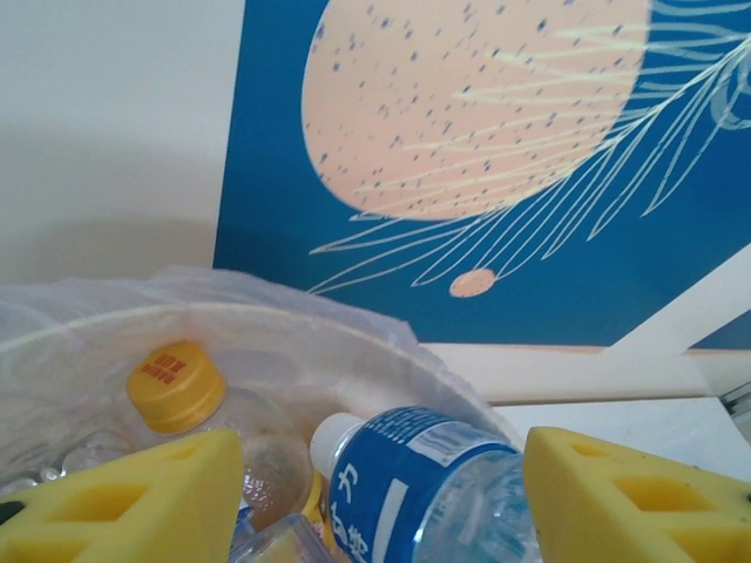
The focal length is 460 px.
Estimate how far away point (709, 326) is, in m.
0.508
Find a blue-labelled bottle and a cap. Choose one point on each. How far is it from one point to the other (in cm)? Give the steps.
Blue-labelled bottle: pixel (426, 489), depth ≈ 13.2 cm
Cap: pixel (176, 387), depth ≈ 16.0 cm
Offset across the image ≈ 8.7 cm
Depth offset = 16.0 − 13.2 = 2.8 cm
Straight-line distance = √(offset across the image² + depth offset²) = √(8.7² + 2.8²) = 9.1 cm
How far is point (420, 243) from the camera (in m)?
0.307
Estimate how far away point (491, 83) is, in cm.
22.2
